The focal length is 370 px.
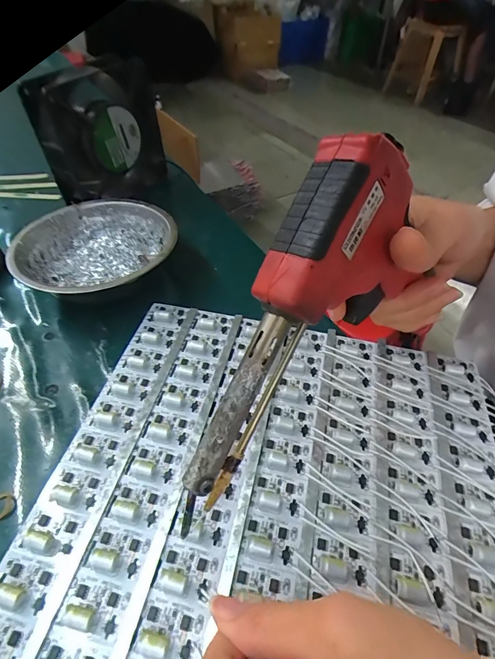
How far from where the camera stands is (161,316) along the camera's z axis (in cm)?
28.4

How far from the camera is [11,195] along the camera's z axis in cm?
45.4

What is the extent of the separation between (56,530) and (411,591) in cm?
17.4

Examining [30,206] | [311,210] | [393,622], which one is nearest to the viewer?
[393,622]

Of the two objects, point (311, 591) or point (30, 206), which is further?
point (30, 206)

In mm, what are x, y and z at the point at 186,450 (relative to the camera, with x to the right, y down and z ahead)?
(-36, 71, 216)

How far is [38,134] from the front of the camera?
1.124 feet

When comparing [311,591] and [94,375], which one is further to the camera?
[94,375]

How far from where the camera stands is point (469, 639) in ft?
0.517

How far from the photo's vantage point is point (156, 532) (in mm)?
188

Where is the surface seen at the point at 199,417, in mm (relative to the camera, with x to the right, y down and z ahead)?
(-30, 55, 230)

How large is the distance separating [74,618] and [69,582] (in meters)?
0.018

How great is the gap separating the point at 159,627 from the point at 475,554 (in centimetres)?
15.0

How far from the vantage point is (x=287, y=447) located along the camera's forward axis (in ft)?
0.714

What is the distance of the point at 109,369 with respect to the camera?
0.260 meters

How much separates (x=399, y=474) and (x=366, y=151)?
0.551 ft

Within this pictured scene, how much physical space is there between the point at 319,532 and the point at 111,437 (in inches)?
5.09

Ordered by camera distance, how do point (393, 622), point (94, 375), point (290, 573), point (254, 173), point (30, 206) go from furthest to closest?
1. point (254, 173)
2. point (30, 206)
3. point (94, 375)
4. point (290, 573)
5. point (393, 622)

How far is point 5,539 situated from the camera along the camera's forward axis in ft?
0.616

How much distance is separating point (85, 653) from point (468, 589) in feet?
0.565

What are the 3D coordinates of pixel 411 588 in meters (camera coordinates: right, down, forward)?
(0.073, 0.116, 0.166)

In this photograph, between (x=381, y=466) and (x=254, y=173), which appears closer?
(x=381, y=466)

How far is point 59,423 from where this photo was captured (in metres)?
0.234
